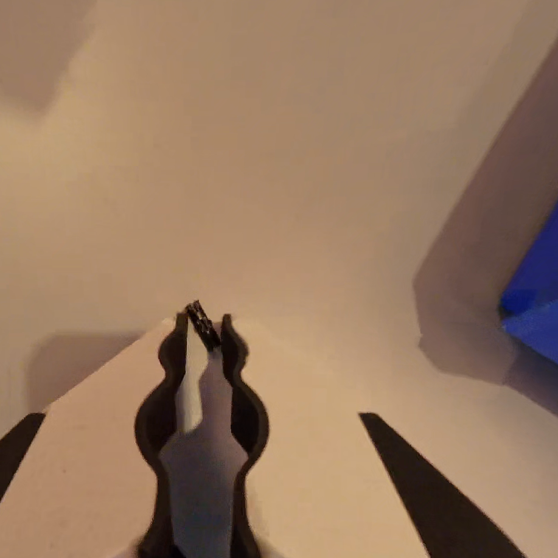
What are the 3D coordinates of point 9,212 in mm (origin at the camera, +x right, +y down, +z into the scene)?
(-87, -21, 153)

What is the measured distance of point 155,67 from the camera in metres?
0.174

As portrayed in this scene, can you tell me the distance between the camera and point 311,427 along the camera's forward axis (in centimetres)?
9.0

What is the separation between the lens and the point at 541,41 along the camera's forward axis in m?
0.199

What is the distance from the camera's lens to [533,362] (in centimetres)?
16.9

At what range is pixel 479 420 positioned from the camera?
161mm

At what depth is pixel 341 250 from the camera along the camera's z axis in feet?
0.553

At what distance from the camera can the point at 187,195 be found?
165 mm

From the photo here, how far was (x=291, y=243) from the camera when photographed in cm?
16.6

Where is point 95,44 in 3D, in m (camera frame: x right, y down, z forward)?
(-0.063, -0.076, 0.172)

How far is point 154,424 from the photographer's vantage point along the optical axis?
0.301 feet
